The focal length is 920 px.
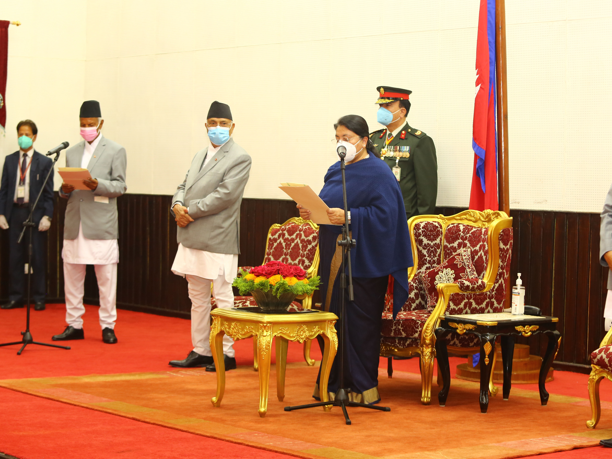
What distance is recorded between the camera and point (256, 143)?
8590 mm

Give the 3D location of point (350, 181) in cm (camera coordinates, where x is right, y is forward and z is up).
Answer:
(25, 505, 26)

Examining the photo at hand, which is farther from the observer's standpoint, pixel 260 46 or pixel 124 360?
pixel 260 46

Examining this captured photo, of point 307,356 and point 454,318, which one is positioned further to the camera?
point 307,356

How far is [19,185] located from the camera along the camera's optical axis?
9.21 m

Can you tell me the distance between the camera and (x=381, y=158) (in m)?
5.80

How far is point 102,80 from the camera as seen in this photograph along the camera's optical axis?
32.9 feet

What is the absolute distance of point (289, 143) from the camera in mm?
8272

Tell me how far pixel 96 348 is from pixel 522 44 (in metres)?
3.93

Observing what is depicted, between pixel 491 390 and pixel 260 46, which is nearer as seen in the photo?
pixel 491 390

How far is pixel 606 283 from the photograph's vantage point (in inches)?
249

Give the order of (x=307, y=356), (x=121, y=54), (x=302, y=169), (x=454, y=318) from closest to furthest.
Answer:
(x=454, y=318) → (x=307, y=356) → (x=302, y=169) → (x=121, y=54)

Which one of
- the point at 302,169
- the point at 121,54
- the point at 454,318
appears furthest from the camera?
the point at 121,54

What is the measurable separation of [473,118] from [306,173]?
1.99m

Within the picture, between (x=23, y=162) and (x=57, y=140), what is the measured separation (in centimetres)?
76

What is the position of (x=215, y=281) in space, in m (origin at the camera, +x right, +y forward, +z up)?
(-0.61, 6.24, -0.35)

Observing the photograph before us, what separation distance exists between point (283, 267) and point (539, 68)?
288cm

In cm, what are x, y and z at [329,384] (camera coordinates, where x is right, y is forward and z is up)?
(13, 517, -87)

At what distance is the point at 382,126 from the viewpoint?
24.8ft

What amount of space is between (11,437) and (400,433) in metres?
1.80

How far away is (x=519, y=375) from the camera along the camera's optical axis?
611cm

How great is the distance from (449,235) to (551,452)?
206 centimetres

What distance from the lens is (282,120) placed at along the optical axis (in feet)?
27.4
